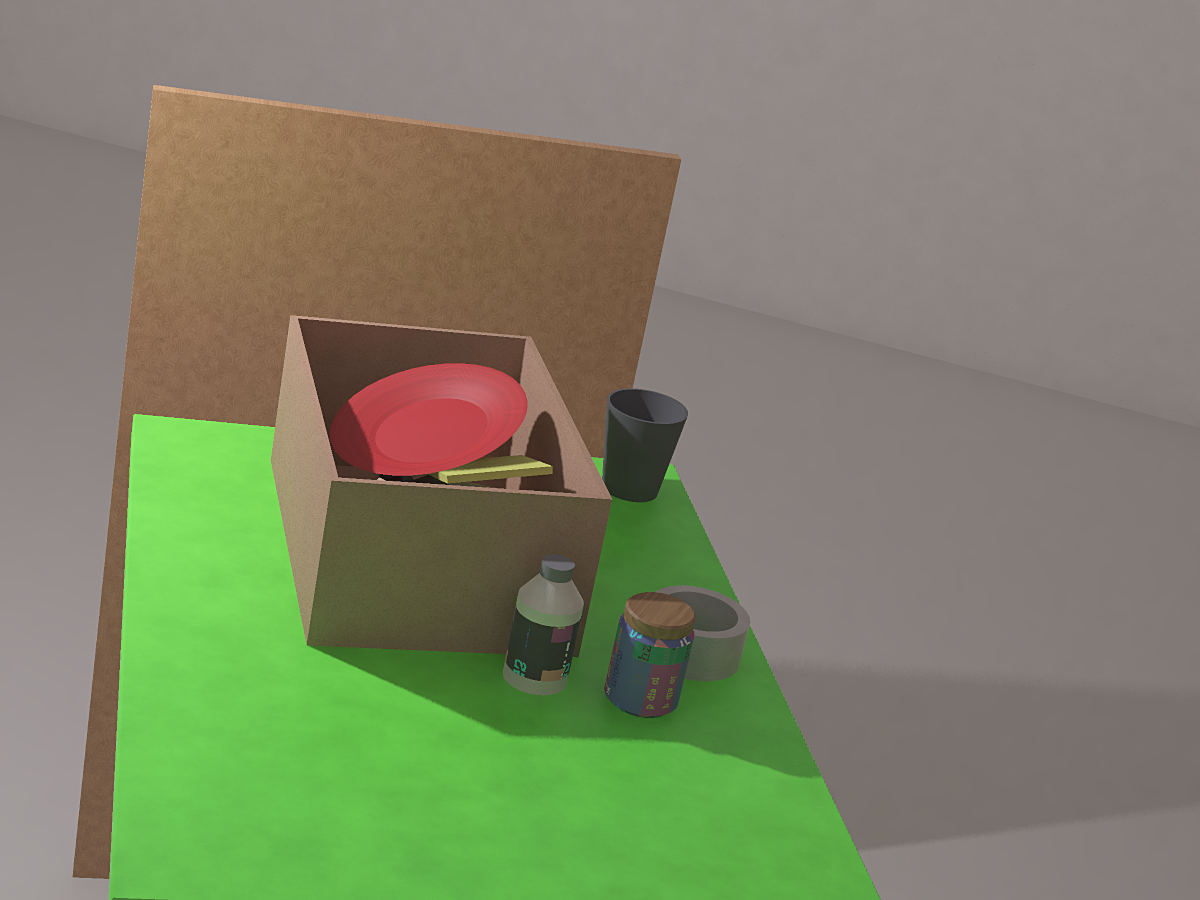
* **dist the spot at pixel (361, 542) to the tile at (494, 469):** 0.18 m
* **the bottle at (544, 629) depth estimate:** 1.85 m
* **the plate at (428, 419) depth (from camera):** 2.08 m
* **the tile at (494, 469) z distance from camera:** 1.97 m
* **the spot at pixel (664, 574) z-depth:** 2.15 m
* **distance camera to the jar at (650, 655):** 1.85 m
